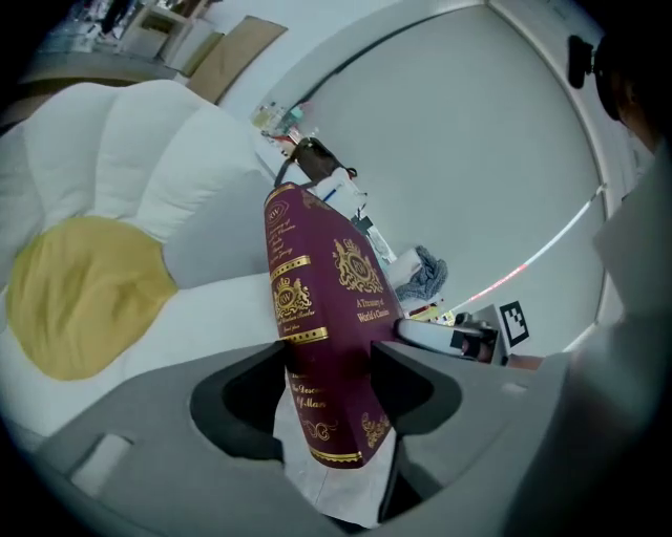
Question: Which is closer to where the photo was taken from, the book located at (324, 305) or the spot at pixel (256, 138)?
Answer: book located at (324, 305)

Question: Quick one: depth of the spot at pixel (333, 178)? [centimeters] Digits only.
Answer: 71.4

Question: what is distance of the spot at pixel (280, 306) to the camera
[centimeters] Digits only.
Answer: 9.8

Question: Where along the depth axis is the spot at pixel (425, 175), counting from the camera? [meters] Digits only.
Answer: 0.762

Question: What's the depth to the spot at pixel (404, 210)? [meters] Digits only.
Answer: 0.866

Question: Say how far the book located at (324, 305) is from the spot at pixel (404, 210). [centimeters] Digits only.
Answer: 94.2

